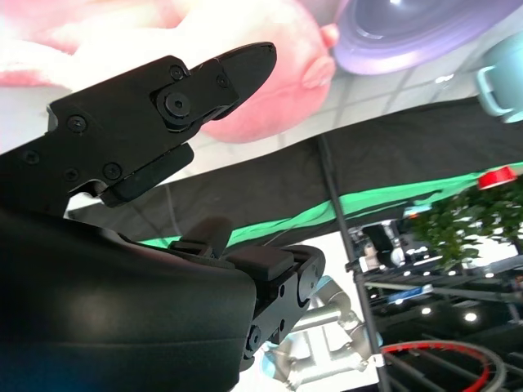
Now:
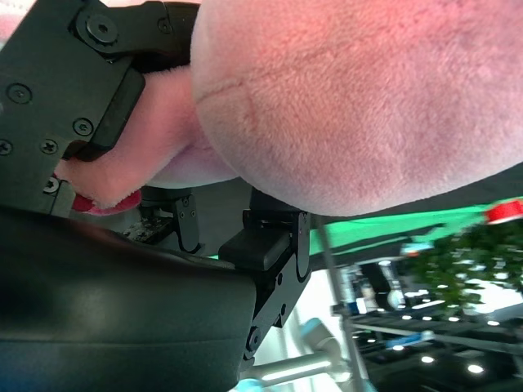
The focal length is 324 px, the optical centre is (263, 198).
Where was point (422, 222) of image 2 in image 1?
[421, 190]
